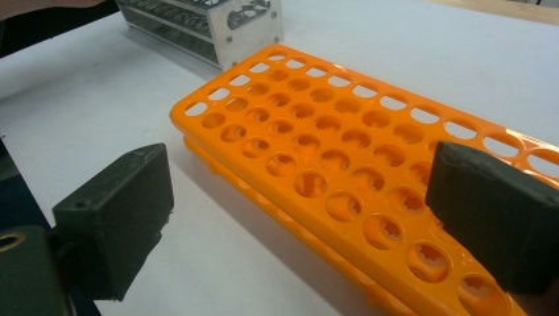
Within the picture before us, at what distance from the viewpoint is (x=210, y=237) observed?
201 millimetres

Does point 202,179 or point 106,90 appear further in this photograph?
point 106,90

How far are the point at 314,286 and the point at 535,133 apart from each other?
214mm

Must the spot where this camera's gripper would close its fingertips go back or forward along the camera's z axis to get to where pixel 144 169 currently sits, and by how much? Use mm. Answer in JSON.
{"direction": "back", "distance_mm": 35}

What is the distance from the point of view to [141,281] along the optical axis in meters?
0.185

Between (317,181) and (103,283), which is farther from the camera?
(317,181)

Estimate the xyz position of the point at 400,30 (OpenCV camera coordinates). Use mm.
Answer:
(150, -158, 354)

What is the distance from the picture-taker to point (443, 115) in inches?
7.23

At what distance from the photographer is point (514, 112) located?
0.801ft

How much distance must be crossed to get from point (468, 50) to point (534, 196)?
0.318 metres

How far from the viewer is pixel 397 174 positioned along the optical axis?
0.158 m

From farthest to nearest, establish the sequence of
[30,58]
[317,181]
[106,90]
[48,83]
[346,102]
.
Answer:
[30,58]
[48,83]
[106,90]
[346,102]
[317,181]

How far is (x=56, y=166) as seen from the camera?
0.265 meters

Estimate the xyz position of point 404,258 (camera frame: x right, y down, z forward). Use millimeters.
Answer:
(56, 46, 128)

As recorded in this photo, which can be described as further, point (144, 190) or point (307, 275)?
point (307, 275)

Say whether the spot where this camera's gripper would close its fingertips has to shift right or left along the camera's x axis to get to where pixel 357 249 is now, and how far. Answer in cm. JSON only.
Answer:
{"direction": "right", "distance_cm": 2.8}

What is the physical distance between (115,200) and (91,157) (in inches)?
9.60

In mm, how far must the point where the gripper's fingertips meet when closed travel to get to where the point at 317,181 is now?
56

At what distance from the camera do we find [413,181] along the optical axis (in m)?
0.156

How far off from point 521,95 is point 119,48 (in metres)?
0.482

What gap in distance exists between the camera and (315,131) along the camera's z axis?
186 millimetres

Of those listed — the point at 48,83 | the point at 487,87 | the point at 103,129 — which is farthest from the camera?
the point at 48,83

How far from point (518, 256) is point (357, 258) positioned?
7.7cm

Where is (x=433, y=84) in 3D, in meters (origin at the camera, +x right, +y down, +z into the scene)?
(0.152, -0.072, 0.281)

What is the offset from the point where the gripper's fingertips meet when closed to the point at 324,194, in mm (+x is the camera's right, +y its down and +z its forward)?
(16, 13, 42)

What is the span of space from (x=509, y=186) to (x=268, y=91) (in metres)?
0.177

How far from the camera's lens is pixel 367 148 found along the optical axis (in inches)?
6.79
